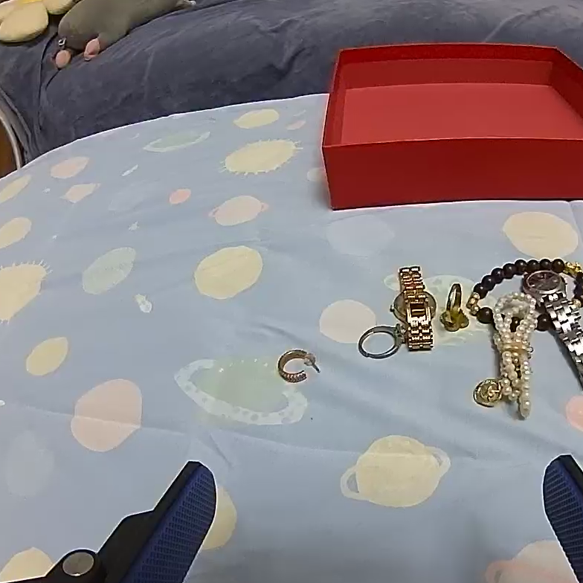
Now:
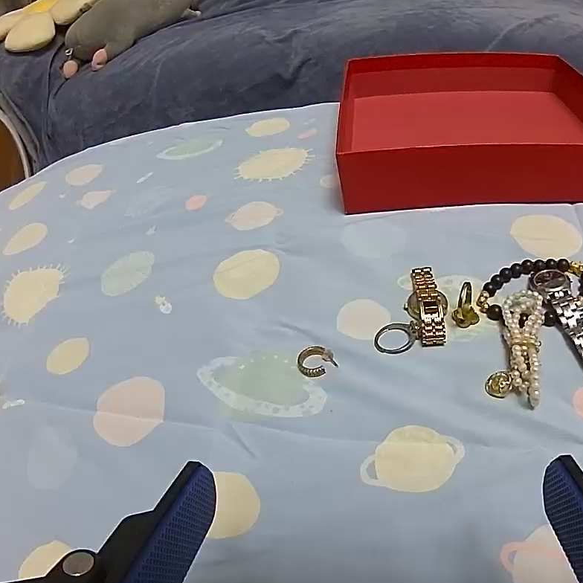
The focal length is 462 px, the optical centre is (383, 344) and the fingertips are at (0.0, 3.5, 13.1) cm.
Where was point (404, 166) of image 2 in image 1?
[394, 160]
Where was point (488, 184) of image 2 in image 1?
[481, 180]
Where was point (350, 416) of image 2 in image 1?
[331, 425]
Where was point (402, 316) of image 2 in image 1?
[388, 318]
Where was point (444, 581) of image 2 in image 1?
out of view
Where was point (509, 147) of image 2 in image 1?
[503, 141]
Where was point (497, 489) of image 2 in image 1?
[484, 504]
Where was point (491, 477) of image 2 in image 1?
[478, 491]
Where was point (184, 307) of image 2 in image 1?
[164, 306]
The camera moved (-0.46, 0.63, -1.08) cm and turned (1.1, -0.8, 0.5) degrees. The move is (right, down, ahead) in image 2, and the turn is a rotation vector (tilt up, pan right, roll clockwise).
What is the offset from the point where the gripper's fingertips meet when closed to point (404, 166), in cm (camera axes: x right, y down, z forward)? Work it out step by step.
Same point in image 1: (394, 160)
Lens distortion: small
Without the rotation = (394, 160) rotated by (-1.1, 0.8, -0.5) degrees = (399, 170)
Disparity in x = 399 - 404 = -5 px, too small to triangulate
Estimated depth: about 28.3 cm
Right of the camera: about 1.4 cm
Down from the camera: about -11.5 cm
Offset = (right, down, depth) - fingertips = (1.4, -11.5, 28.3) - (0.0, 3.5, 13.1) = (1.4, -15.0, 15.2) cm
Would closing now pinch that exact spot? no
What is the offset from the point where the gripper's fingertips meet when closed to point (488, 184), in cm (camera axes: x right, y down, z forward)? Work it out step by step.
Same point in image 1: (481, 180)
Lens distortion: too large to triangulate
Estimated depth: about 29.3 cm
Right of the camera: about 7.1 cm
Down from the camera: about -10.8 cm
Offset = (right, down, depth) - fingertips = (7.1, -10.8, 29.3) - (0.0, 3.5, 13.1) = (7.1, -14.3, 16.2) cm
Would closing now pinch that exact spot? no
